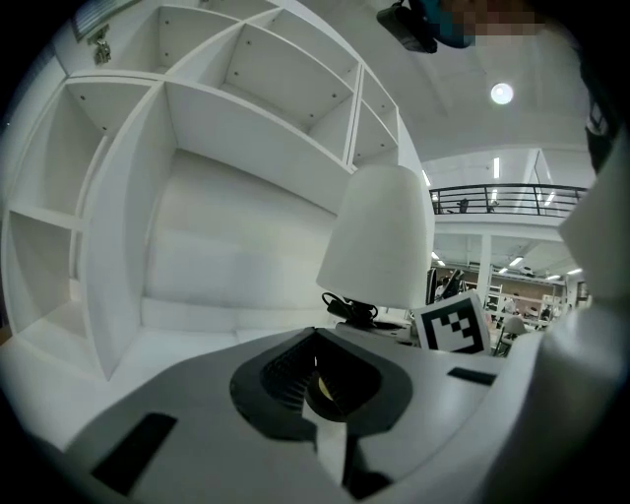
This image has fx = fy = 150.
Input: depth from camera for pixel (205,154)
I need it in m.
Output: 0.33
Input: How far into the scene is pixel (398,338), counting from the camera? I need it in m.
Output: 0.14
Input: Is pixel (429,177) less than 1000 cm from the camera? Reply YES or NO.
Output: YES
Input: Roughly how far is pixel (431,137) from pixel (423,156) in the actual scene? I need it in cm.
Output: 72
